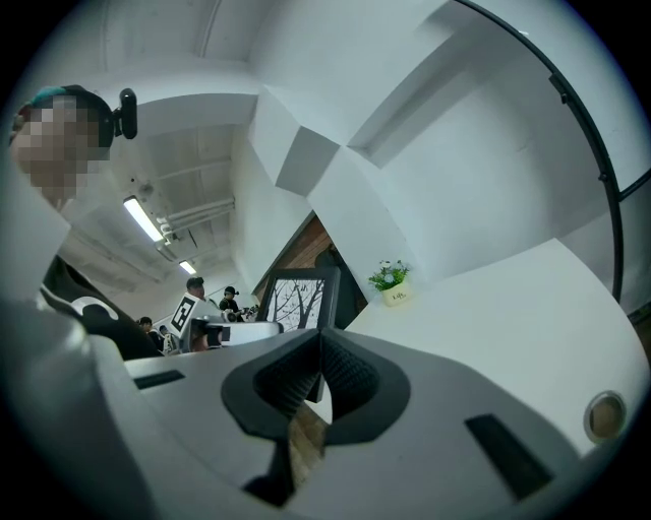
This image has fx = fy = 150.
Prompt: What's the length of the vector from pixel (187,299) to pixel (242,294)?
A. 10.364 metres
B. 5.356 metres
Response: B.

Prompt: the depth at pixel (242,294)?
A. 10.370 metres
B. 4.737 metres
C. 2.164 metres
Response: B.

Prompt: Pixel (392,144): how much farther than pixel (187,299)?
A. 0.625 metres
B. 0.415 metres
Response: B.

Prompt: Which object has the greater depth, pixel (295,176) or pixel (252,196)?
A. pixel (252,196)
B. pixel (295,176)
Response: A.

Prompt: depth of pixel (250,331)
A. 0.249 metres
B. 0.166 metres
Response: B.

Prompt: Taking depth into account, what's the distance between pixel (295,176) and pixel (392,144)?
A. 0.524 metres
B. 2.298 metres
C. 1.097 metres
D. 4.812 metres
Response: A.

